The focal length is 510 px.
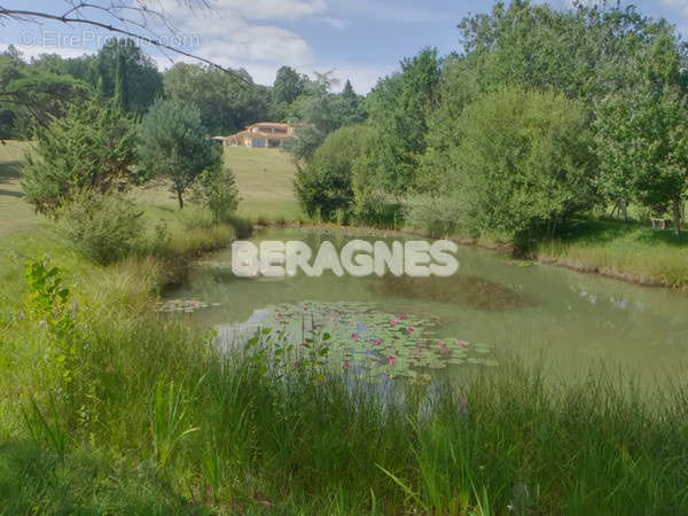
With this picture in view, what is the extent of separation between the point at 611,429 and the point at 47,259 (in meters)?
4.11

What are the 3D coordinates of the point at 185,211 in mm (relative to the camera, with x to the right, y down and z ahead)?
(-5666, -1657, 18281)

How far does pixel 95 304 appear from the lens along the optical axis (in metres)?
4.70

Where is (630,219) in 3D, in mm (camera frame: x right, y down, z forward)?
(11846, -1591, 21219)

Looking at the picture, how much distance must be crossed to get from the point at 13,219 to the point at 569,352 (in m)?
14.5

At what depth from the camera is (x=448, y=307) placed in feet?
33.7

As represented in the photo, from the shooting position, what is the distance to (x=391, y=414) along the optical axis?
10.8 feet

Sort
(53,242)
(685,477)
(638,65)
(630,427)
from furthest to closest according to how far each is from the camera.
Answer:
(638,65), (53,242), (630,427), (685,477)

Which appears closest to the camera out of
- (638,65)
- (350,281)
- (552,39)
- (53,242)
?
(53,242)

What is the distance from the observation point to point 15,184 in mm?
24359

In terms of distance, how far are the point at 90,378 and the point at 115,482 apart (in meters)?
1.13

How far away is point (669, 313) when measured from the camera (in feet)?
34.6

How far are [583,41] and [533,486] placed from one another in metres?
30.1

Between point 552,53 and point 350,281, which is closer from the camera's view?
point 350,281

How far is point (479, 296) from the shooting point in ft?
37.8

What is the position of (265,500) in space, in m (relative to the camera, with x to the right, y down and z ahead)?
(-0.42, 1.31, 2.76)

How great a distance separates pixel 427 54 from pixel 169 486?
86.8ft

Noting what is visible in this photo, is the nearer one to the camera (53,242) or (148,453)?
(148,453)

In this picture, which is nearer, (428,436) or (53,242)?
(428,436)

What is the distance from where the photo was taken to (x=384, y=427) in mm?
3238

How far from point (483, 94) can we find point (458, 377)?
61.6 ft

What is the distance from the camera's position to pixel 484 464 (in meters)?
2.73

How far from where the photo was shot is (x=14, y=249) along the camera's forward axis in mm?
9836
